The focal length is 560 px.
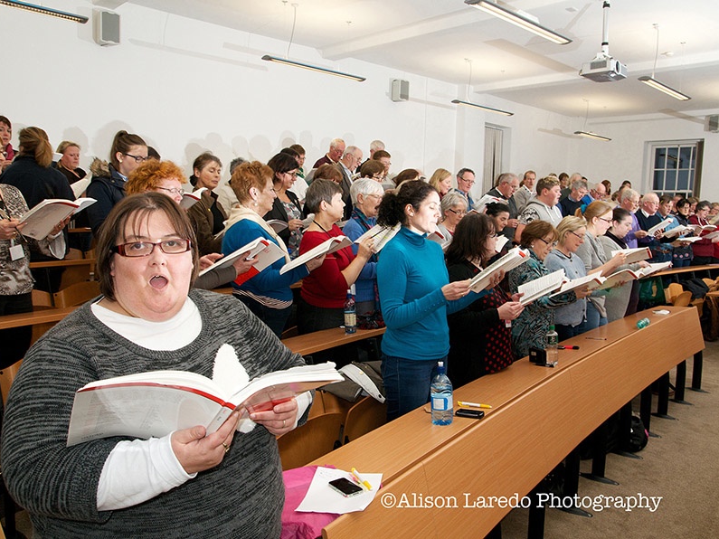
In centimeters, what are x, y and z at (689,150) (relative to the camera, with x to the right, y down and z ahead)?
(818, -295, 1384)

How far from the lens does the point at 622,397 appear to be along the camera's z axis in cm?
326

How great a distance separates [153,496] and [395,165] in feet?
31.7

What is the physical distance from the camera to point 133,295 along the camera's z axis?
1.20 meters

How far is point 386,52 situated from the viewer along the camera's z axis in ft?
29.6

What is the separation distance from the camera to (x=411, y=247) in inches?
99.0

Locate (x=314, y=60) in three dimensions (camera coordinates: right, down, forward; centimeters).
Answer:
(-71, -331, 889)

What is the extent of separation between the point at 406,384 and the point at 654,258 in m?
5.62

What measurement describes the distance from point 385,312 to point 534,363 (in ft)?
3.34

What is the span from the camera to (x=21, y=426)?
1016 mm

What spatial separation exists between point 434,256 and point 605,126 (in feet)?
46.8

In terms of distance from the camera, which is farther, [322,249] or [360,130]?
[360,130]

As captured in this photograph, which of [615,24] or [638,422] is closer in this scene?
[638,422]

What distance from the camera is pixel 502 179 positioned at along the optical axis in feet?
25.0

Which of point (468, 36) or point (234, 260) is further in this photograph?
point (468, 36)

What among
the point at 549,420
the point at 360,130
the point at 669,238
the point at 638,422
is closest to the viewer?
the point at 549,420

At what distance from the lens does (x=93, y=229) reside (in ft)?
11.6

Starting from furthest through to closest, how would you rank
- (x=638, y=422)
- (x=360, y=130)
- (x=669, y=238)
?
(x=360, y=130) → (x=669, y=238) → (x=638, y=422)

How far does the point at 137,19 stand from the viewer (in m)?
6.90

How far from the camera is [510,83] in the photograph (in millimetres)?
11207

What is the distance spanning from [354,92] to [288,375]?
9062 millimetres

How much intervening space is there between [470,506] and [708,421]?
3.26 m

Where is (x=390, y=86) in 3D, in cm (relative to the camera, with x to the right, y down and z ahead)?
(56, -331, 1016)
